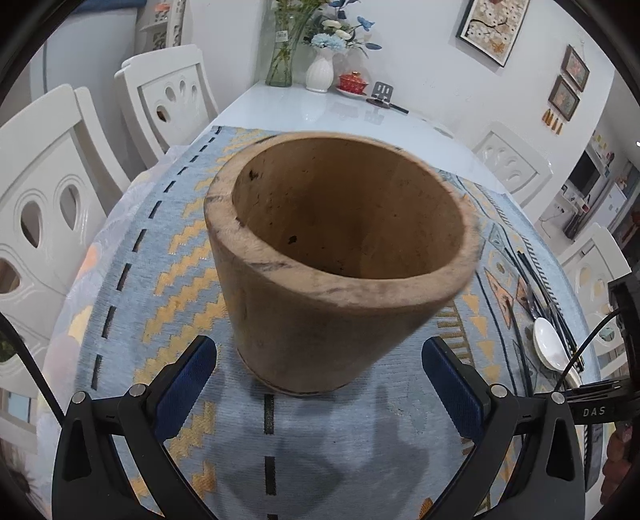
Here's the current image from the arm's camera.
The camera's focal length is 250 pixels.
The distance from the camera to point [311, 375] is 0.098m.
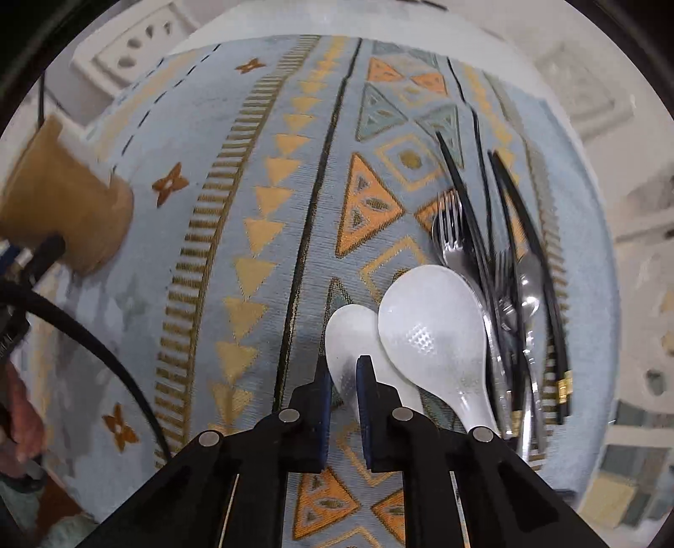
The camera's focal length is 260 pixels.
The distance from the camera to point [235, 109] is 0.182m.
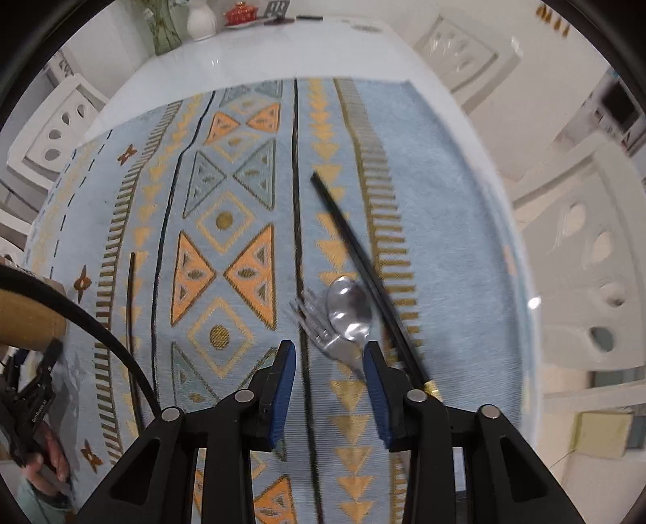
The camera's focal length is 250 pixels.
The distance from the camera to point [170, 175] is 0.216m.
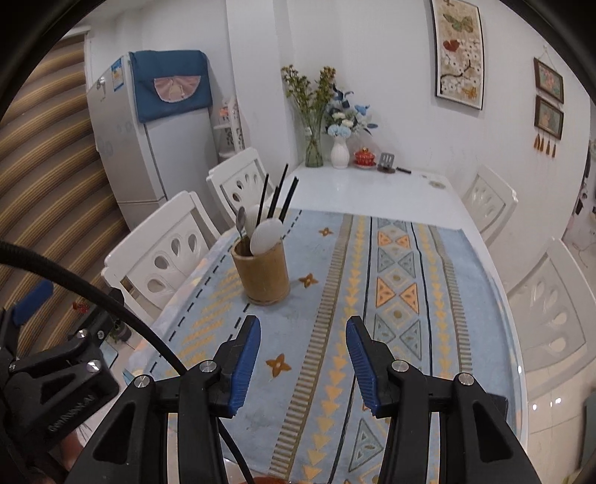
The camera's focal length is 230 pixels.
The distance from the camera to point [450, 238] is 0.581m.
